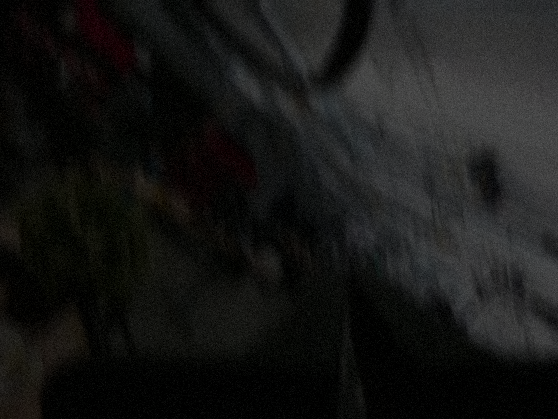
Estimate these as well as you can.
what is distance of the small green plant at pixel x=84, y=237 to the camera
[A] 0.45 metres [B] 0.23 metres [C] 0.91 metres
A

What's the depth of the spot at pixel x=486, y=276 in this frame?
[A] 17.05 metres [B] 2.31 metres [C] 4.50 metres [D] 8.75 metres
C

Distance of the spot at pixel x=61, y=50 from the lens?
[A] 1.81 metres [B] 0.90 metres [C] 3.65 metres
A

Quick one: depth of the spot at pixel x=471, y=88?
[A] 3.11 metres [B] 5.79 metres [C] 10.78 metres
A

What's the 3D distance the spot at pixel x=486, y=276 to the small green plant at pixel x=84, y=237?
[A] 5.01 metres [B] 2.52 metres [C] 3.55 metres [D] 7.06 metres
A

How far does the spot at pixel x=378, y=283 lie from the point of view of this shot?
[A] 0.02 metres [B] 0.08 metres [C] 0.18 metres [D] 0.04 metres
B

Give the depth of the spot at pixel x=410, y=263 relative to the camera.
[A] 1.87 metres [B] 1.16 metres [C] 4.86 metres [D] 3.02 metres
C

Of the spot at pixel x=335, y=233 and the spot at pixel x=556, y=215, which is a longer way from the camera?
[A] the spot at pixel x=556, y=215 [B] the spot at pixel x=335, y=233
B

